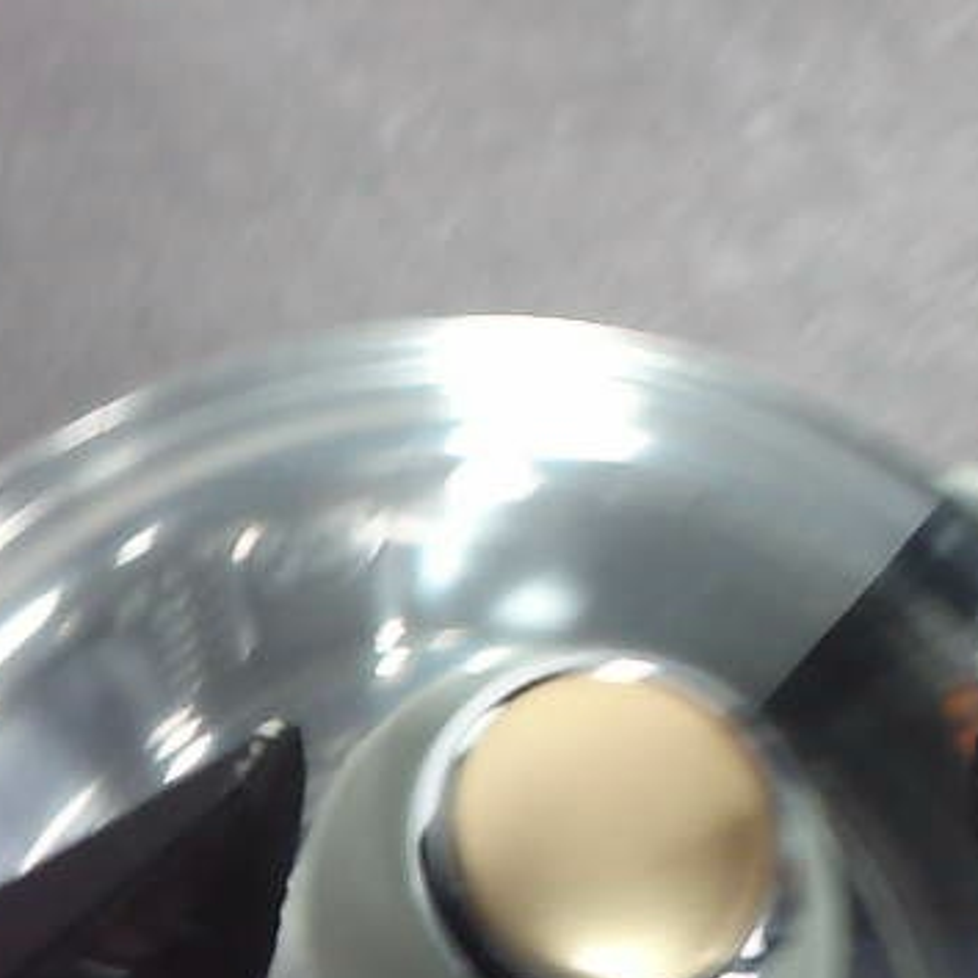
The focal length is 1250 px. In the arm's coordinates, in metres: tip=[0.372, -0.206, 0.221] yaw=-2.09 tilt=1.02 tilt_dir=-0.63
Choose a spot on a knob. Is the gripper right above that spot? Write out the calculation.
Knob: pixel (600, 877)
Going straight down, the gripper lands at: (618, 818)
Offset right in the image ~ -0.002 m
Offset up in the image ~ -0.007 m
Image right, in the arm's axes = (cos(yaw), sin(yaw)) = (cos(-2.09), sin(-2.09)) = (-0.496, -0.868)
Image up, in the arm's axes = (-sin(yaw), cos(yaw)) = (0.868, -0.496)
Move = offset right * image right + offset up * image up = -0.002 * (-0.496, -0.868) + (-0.007) * (0.868, -0.496) = (-0.005, 0.005) m
New position = tip + move = (0.372, -0.206) + (-0.005, 0.005) = (0.367, -0.201) m
Length of the move = sqrt((-0.005)**2 + 0.005**2) = 0.007 m
Lined up (within 0.02 m)? 0.007 < 0.02, so yes
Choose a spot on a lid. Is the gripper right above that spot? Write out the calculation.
Lid: pixel (294, 562)
Going straight down, the gripper lands at: (618, 818)
Offset right in the image ~ -0.052 m
Offset up in the image ~ 0.076 m
Image right, in the arm's axes = (cos(yaw), sin(yaw)) = (cos(-2.09), sin(-2.09)) = (-0.496, -0.868)
Image up, in the arm's axes = (-sin(yaw), cos(yaw)) = (0.868, -0.496)
Move = offset right * image right + offset up * image up = -0.052 * (-0.496, -0.868) + 0.076 * (0.868, -0.496) = (0.092, 0.007) m
New position = tip + move = (0.372, -0.206) + (0.092, 0.007) = (0.464, -0.199) m
Length of the move = sqrt(0.092**2 + 0.007**2) = 0.092 m
Lined up (within 0.02 m)? 0.092 >= 0.02, so no
